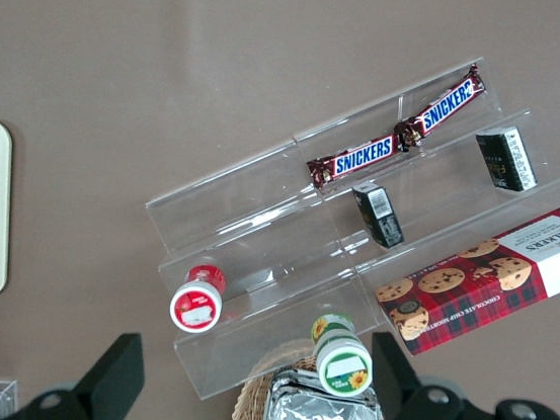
Prompt: Which one is less deep in the scene, point <261, 311> or point <289, 191>?
Response: point <261, 311>

Prompt: Depth of point <268, 236> from the viewer? Answer in centimeters.
Response: 59.4

Prompt: Is the camera more than 40 cm away from point <246, 407>?
Response: Yes

Prompt: Guess how far point <154, 110> is from the lens. Answer in centimeters.
Response: 55.8

Prompt: what is distance of point <242, 172> to the camera
Answer in centimeters.
Response: 57.3

Prompt: camera to point <152, 21> distance pls
Answer in centimeters.
Response: 54.1

